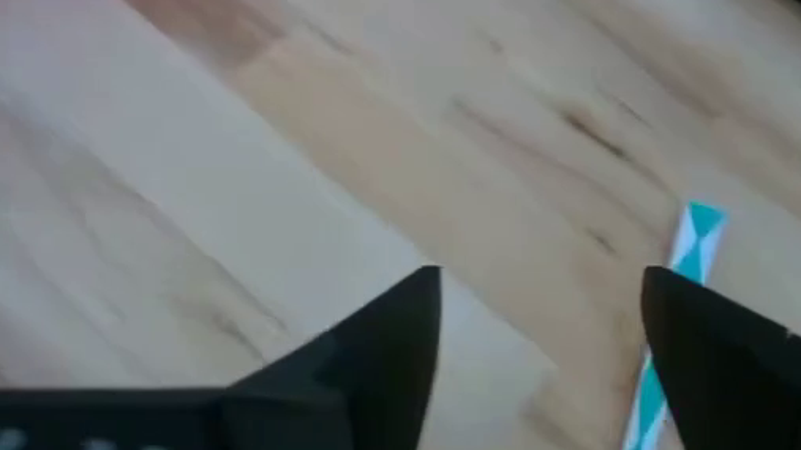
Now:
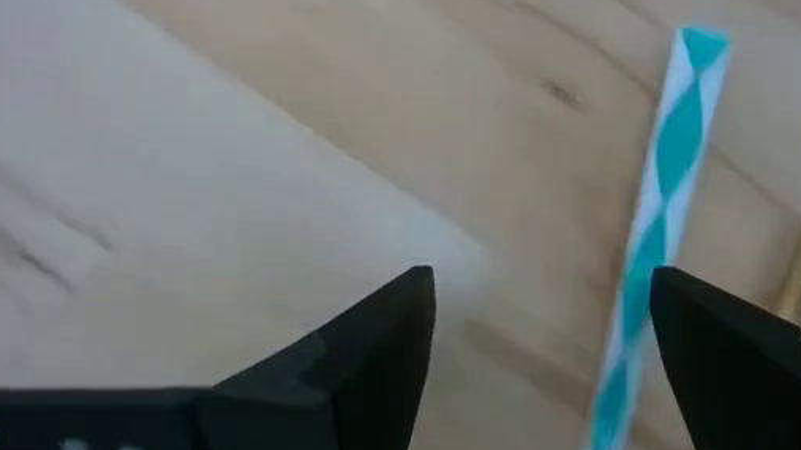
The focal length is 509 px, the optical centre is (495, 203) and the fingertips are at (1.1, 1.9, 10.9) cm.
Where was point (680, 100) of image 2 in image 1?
[685, 253]
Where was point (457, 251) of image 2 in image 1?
[522, 353]
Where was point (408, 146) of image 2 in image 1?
[491, 272]
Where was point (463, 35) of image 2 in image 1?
[533, 194]
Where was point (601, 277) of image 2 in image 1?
[623, 382]
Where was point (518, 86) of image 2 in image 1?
[571, 234]
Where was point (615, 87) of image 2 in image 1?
[640, 241]
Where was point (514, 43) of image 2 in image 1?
[569, 202]
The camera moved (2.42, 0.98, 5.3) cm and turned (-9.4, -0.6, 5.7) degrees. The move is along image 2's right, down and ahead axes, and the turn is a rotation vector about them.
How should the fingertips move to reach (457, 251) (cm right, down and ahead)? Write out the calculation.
Same point in image 1: (522, 353)
Lens distortion: small
Without the rotation = (522, 353) rotated by (9.4, 0.6, -5.7) degrees = (537, 262)
Shift in x = 537 - 457 = 80 px
Pixels from centre = 537 - 495 = 42 px
Depth = (focal length · move right - pixels from centre · move ahead) / shift = (509 · 2.42 - 42 · 5.3) / 80 = (1231.78 - 222.6) / 80 = 1009.18 / 80 = 12.6 cm
Right of the camera = (x - centre x) · depth / focal length = (457 - 495) · 12.6 / 509 = -0.9 cm
Down from the camera = (y - centre y) · depth / focal length = (251 - 203) · 12.6 / 509 = 1.2 cm
Offset = (right, down, depth) - fingertips = (-0.9, 1.2, 12.6) - (1.1, 1.9, 10.9) = (-2.0, -0.7, 1.7) cm
Between the fingers? no
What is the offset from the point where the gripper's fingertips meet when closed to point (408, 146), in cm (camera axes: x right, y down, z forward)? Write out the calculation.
Same point in image 1: (491, 272)
Lens distortion: small
Without the rotation = (491, 272) rotated by (9.4, 0.6, -5.7) degrees = (499, 188)
Shift in x = 499 - 408 = 91 px
Pixels from centre = 499 - 495 = 4 px
Depth = (focal length · move right - pixels from centre · move ahead) / shift = (509 · 2.42 - 4 · 5.3) / 91 = (1231.78 - 21.2) / 91 = 1210.58 / 91 = 13.3 cm
Right of the camera = (x - centre x) · depth / focal length = (408 - 495) · 13.3 / 509 = -2.3 cm
Down from the camera = (y - centre y) · depth / focal length = (146 - 203) · 13.3 / 509 = -1.5 cm
Offset = (right, down, depth) - fingertips = (-2.3, -1.5, 13.3) - (1.1, 1.9, 10.9) = (-3.4, -3.4, 2.4) cm
Between the fingers? no
